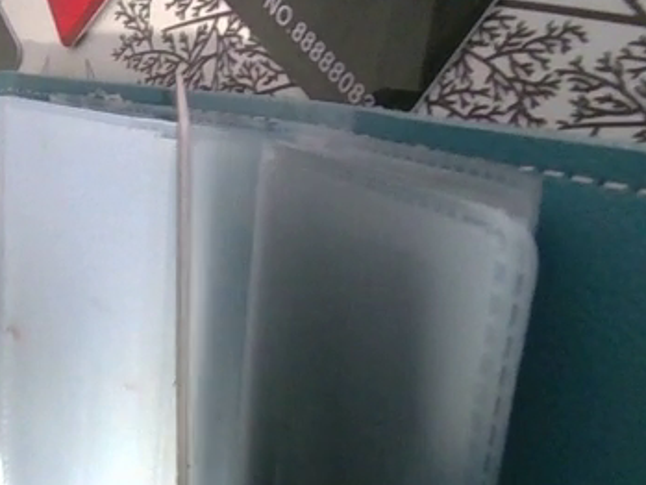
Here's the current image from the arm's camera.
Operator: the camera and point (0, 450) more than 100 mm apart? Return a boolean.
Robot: True
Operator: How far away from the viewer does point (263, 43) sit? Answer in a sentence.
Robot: Relative to the camera, point (263, 43) sits at a depth of 117 mm.
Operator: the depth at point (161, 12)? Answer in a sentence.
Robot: The depth of point (161, 12) is 132 mm.
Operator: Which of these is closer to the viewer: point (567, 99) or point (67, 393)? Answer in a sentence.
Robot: Between point (567, 99) and point (67, 393), the one closer to the camera is point (567, 99).
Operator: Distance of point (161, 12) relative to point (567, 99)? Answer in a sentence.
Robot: The segment joining point (567, 99) and point (161, 12) has a length of 71 mm.
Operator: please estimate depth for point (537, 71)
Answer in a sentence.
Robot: Point (537, 71) lies at roughly 92 mm from the camera.
